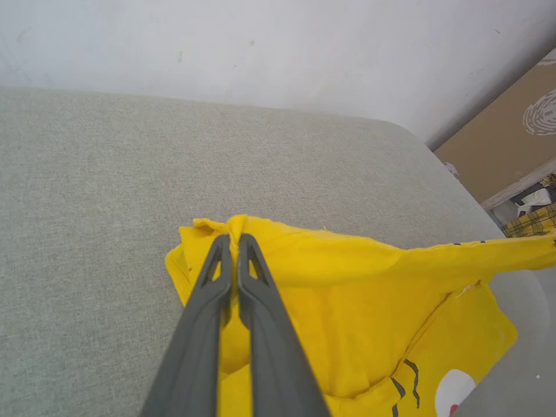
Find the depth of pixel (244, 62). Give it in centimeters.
53.5
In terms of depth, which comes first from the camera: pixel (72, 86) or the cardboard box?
pixel (72, 86)
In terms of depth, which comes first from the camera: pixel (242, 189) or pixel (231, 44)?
pixel (242, 189)
